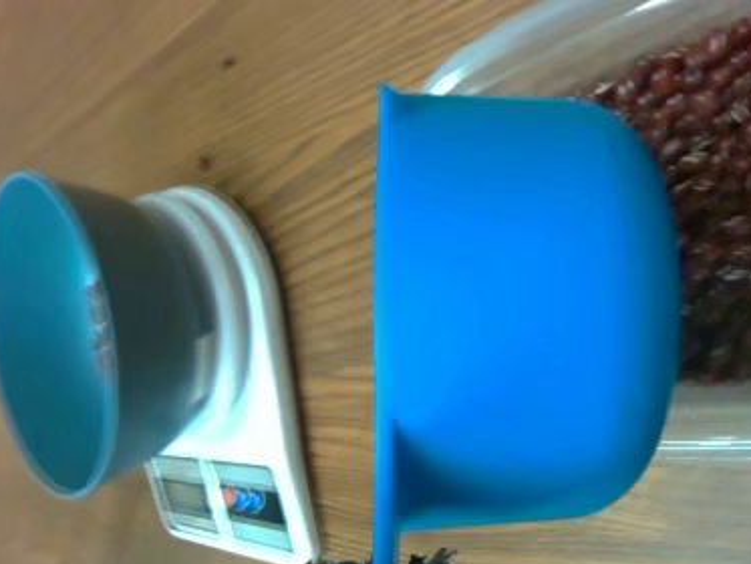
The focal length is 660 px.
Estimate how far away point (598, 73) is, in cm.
18.6
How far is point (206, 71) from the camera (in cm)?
37.8
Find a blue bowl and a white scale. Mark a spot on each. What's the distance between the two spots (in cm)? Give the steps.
Blue bowl: pixel (123, 411), depth ≈ 29.0 cm
White scale: pixel (228, 474), depth ≈ 38.5 cm
Gap in the image plane ≈ 4.9 cm
Depth gap = 38.5 − 29.0 = 9.5 cm
Distance = √(gap in the image plane² + depth gap²) = √(4.9² + 9.5²) = 10.7 cm
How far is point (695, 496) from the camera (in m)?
0.23
